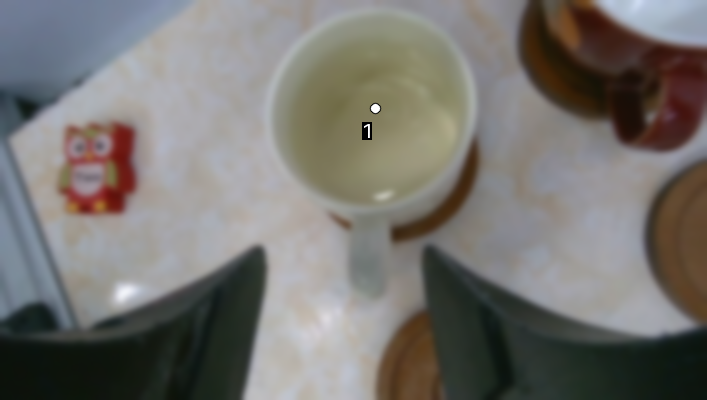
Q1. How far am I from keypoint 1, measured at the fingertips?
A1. Roughly 9.1 centimetres.

